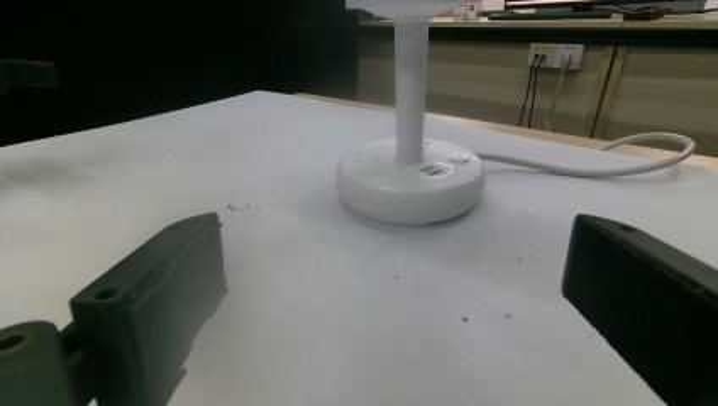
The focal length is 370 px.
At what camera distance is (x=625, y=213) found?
0.27m

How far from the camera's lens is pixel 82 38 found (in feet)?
2.65

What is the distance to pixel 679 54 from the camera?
110.7cm

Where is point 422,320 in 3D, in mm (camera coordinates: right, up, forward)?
(32, -59, 184)

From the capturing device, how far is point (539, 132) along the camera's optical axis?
0.50m

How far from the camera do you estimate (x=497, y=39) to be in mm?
1378

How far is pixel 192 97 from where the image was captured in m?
1.03

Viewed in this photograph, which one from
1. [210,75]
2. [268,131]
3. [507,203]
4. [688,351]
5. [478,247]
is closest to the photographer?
[688,351]

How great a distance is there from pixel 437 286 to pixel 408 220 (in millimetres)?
60

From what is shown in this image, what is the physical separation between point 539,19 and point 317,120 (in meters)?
1.15

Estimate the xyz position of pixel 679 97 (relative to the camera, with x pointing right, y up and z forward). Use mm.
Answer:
(1005, 330, 1143)

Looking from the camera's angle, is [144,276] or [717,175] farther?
[717,175]

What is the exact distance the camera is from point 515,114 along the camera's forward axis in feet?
4.75

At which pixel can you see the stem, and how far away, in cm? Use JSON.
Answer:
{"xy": [410, 93], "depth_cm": 26.1}

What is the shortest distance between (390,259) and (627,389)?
12.7cm

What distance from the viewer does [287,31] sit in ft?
4.11

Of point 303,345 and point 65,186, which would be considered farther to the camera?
point 65,186

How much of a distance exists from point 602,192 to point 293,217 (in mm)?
250
